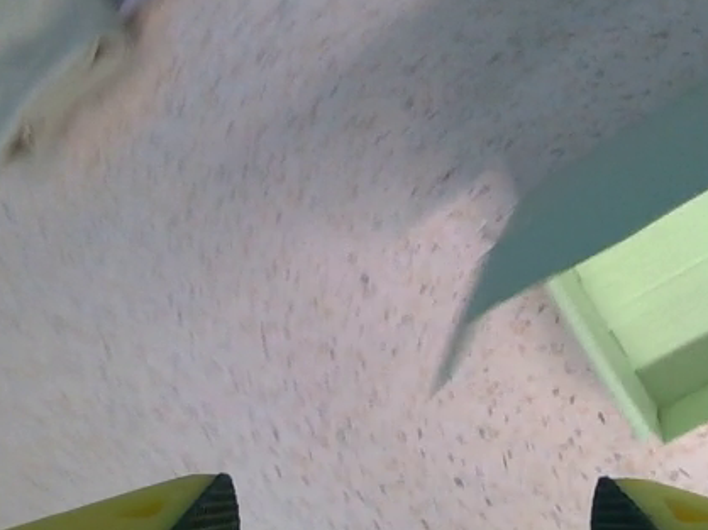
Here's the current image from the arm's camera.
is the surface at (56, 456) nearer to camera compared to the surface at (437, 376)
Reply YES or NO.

NO

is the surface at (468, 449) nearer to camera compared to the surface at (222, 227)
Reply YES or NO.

YES

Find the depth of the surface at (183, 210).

0.358 metres

